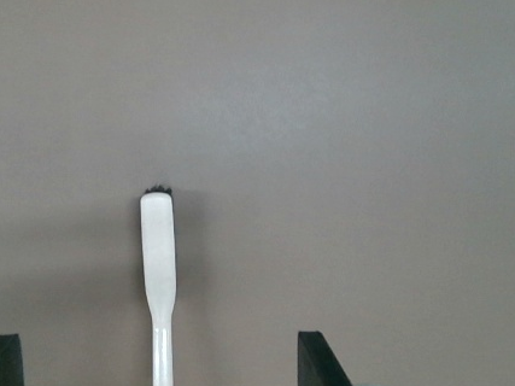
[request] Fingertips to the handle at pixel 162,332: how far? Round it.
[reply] It's 17 in.
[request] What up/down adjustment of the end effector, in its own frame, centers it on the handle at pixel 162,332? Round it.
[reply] Move the gripper 7 in down.
